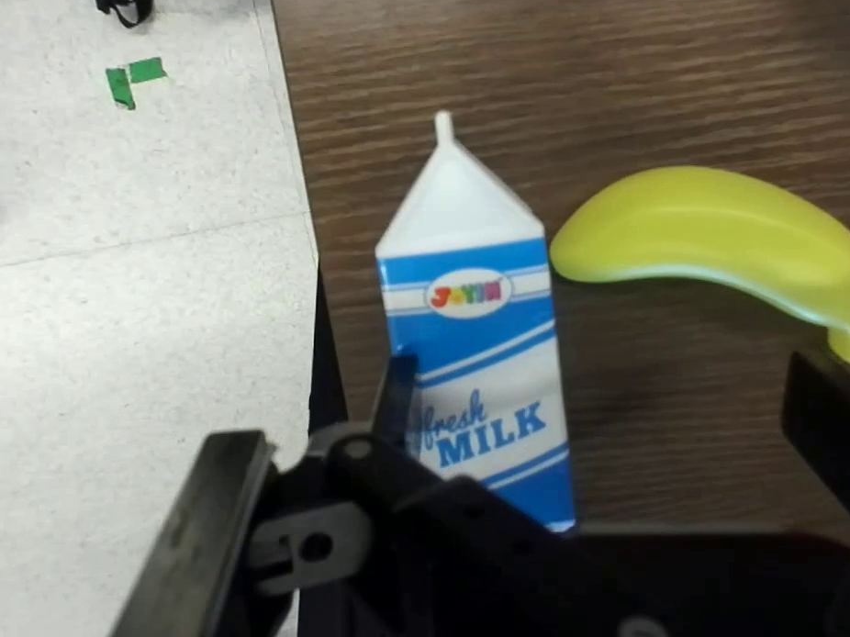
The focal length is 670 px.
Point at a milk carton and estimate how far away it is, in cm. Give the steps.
Position in the image: (486, 344)
Edges: (388, 336), (554, 315)
Size in pixels = √((554 - 388)² + (336 - 315)²) = 167 px
Physical size ≈ 3.9 cm
Distance from the camera = focal length · physical size / size in pixels = 670 · 3.9 / 167 = 15.6 cm
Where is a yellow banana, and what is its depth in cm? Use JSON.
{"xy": [714, 229], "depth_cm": 17.2}
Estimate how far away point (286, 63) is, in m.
0.18
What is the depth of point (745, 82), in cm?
19.0
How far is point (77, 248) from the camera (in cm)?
89.9
